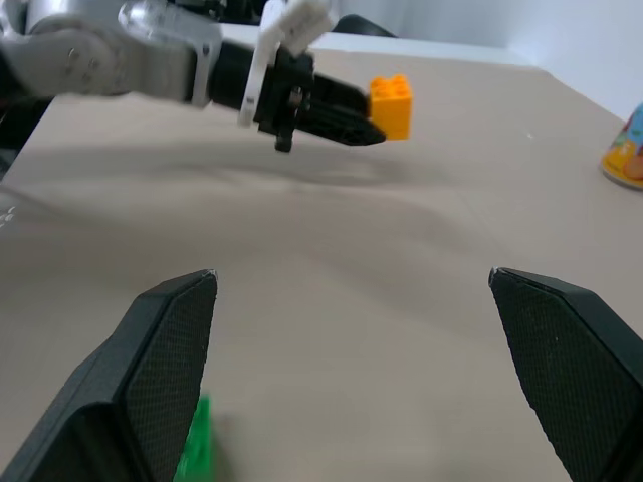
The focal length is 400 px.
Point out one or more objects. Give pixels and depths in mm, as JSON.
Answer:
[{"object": "held cube", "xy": [389, 106], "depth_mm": 332}]

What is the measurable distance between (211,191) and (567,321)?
0.29 metres

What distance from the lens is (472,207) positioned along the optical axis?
0.36m

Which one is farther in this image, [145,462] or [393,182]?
[393,182]

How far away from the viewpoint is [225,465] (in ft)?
0.58

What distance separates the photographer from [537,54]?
740 mm

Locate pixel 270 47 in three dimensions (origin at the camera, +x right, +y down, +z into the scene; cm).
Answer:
(-3.3, -13.6, 27.7)

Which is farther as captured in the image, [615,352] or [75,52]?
[75,52]

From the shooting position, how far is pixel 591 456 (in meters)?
0.07

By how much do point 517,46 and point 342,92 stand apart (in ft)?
2.14

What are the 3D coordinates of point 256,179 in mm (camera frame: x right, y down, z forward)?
(-52, -53, 343)

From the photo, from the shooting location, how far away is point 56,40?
239 mm

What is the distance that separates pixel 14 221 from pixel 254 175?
0.588 feet

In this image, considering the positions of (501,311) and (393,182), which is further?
(393,182)

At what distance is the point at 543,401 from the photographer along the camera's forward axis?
3.13 inches

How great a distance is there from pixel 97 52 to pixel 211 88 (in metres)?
0.08

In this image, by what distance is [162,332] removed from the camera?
6.8 cm

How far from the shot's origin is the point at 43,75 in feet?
0.83
